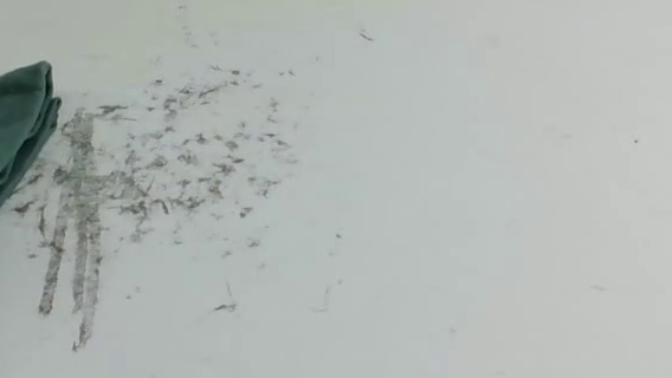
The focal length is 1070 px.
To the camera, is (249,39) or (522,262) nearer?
(522,262)

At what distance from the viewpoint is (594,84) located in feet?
1.528

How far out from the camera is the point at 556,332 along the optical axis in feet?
1.110

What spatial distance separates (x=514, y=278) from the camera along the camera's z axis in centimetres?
36.1

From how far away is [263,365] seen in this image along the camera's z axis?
328 millimetres

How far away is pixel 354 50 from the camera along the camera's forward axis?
1.623ft

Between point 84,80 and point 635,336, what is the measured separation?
26.6 centimetres

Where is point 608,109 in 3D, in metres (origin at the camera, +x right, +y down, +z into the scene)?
(0.113, -0.033, 0.449)

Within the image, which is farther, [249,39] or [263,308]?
[249,39]

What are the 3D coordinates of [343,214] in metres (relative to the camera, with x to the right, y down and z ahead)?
(0.003, 0.009, 0.392)

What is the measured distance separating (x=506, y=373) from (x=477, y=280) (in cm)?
4.4

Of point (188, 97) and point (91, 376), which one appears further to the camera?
point (188, 97)

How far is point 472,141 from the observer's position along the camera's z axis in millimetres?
430

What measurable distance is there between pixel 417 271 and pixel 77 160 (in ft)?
0.488

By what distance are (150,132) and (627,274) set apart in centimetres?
19.8

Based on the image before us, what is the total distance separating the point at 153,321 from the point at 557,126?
18.8cm

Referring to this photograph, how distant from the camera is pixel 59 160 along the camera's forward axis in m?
0.424

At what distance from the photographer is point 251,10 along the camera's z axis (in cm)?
53.2

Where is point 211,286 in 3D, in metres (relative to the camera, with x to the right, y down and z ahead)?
(-0.042, 0.033, 0.360)

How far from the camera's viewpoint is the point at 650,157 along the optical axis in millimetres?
418

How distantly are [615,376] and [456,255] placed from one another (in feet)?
0.237
